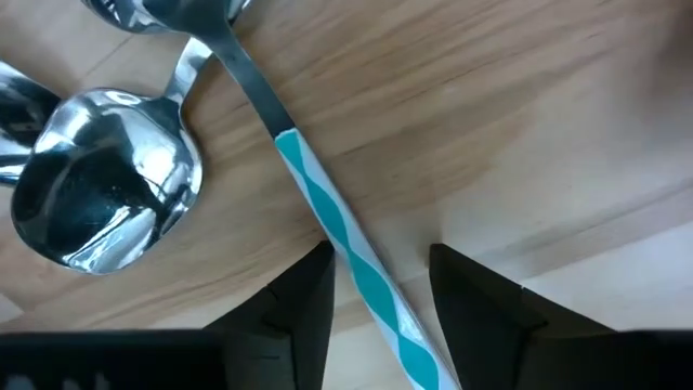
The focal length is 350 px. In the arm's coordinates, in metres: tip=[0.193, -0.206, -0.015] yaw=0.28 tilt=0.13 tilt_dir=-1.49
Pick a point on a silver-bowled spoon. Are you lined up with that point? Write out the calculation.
Silver-bowled spoon: pixel (347, 233)
Where the gripper would land: (382, 259)
Offset right in the image ≈ -0.011 m
Offset up in the image ≈ 0.016 m
Image right, in the arm's axes = (cos(yaw), sin(yaw)) = (cos(0.28), sin(0.28)) = (0.961, 0.276)
Image up, in the arm's axes = (-sin(yaw), cos(yaw)) = (-0.276, 0.961)
Move = offset right * image right + offset up * image up = -0.011 * (0.961, 0.276) + 0.016 * (-0.276, 0.961) = (-0.015, 0.012) m
New position = tip + move = (0.193, -0.206) + (-0.015, 0.012) = (0.178, -0.194) m
Length of the move = sqrt((-0.015)^2 + 0.012^2) = 0.019 m
Lined up (within 0.02 m)? 0.019 < 0.02, so yes
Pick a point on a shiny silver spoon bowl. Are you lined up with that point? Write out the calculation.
Shiny silver spoon bowl: pixel (108, 195)
Where the gripper would land: (382, 259)
Offset right in the image ≈ -0.073 m
Offset up in the image ≈ 0.026 m
Image right, in the arm's axes = (cos(yaw), sin(yaw)) = (cos(0.28), sin(0.28)) = (0.961, 0.276)
Image up, in the arm's axes = (-sin(yaw), cos(yaw)) = (-0.276, 0.961)
Move = offset right * image right + offset up * image up = -0.073 * (0.961, 0.276) + 0.026 * (-0.276, 0.961) = (-0.077, 0.005) m
New position = tip + move = (0.193, -0.206) + (-0.077, 0.005) = (0.116, -0.201) m
Length of the move = sqrt((-0.077)^2 + 0.005^2) = 0.077 m
Lined up (within 0.02 m)? 0.077 >= 0.02, so no
